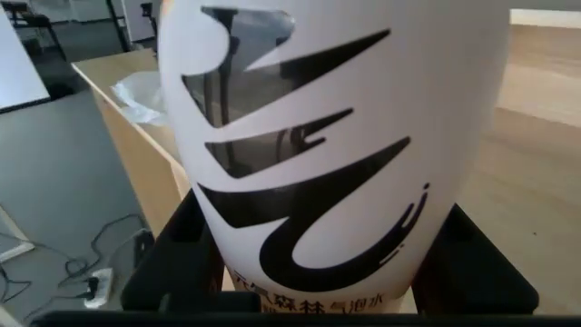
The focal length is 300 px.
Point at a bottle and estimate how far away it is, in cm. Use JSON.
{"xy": [336, 144], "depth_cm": 5.2}
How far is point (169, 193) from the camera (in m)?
1.402
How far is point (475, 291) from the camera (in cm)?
6.5
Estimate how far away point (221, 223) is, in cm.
7.0
